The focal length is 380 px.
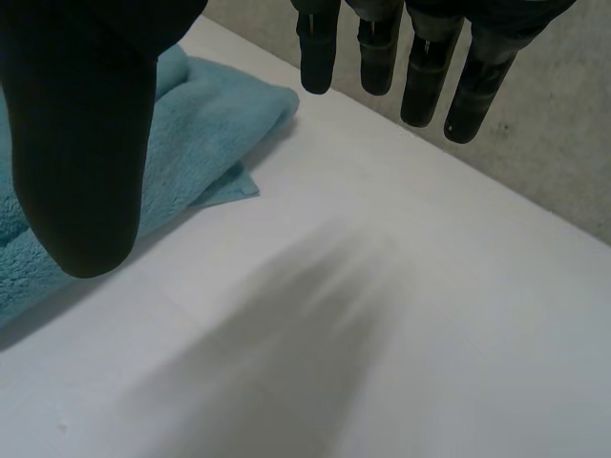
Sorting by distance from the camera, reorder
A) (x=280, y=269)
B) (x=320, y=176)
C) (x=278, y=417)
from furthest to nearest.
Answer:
1. (x=320, y=176)
2. (x=280, y=269)
3. (x=278, y=417)

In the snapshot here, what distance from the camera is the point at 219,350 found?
1.029ft

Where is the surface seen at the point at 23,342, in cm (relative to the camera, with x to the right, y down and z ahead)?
(-21.7, 9.1, 29.0)

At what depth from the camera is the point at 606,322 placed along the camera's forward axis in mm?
436

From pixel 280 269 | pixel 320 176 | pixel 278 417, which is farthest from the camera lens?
pixel 320 176

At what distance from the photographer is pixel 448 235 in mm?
478

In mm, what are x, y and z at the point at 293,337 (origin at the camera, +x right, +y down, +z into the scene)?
(-8, 100, 336)

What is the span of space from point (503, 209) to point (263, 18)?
22.50 inches

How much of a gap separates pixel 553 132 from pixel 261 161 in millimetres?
425

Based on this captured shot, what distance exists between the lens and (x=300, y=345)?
0.333 metres

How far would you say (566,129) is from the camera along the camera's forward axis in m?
0.532

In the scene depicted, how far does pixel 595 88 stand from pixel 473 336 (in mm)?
387

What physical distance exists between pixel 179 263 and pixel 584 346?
1.435ft

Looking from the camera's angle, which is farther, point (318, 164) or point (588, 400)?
point (318, 164)

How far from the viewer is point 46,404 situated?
265mm

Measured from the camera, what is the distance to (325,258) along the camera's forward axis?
40.4 cm

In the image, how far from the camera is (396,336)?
0.361 m

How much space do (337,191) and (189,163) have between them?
185 mm

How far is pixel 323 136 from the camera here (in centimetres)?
55.7

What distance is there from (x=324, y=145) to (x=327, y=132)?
40 millimetres

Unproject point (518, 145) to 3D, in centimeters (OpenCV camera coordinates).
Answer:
(33.3, -12.3, 57.3)

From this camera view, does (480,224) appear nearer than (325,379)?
No

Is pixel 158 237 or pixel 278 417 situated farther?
pixel 158 237
